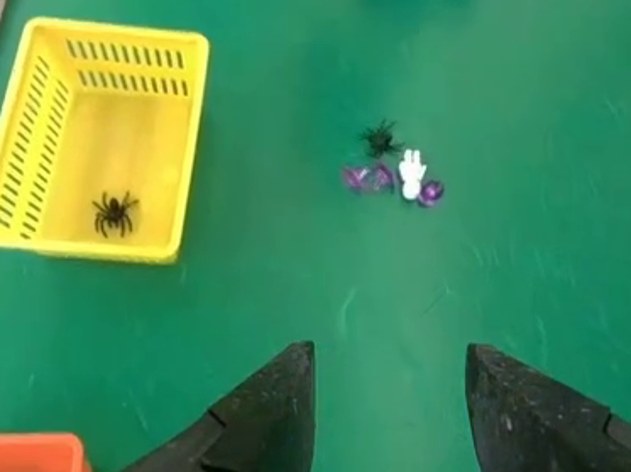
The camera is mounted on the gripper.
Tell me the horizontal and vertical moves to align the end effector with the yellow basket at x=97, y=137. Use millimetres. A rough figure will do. 182mm to the left, 13mm up
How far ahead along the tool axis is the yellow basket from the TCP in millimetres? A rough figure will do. 291mm
